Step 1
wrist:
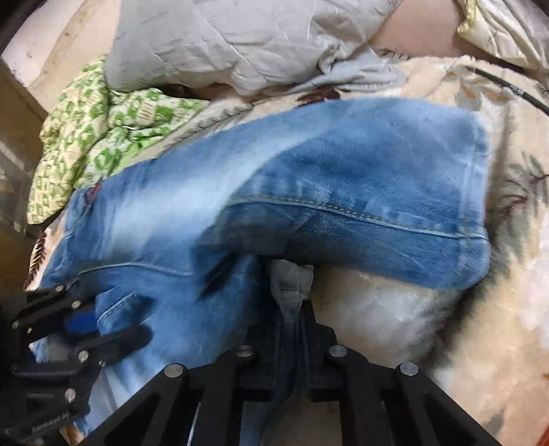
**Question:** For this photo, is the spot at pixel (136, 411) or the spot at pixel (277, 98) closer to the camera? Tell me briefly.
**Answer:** The spot at pixel (136, 411), I think.

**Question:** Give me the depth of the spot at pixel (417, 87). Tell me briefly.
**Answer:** 185 mm or so.

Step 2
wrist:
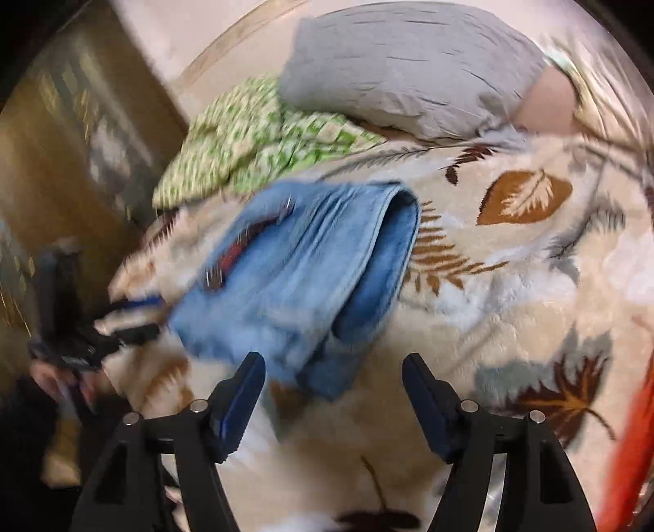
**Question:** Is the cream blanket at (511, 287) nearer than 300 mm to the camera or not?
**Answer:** yes

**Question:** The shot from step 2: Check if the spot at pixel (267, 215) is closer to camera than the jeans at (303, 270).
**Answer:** no

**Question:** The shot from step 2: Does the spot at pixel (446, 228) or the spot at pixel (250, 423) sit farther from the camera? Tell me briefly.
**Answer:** The spot at pixel (446, 228) is deeper.

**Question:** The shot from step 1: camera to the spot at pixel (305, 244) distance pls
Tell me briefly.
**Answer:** Its depth is about 108 mm.

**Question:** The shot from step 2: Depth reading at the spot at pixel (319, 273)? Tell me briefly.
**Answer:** 171 mm or so.

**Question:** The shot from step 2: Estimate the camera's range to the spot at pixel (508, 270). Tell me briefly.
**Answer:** Roughly 152 mm from the viewpoint.

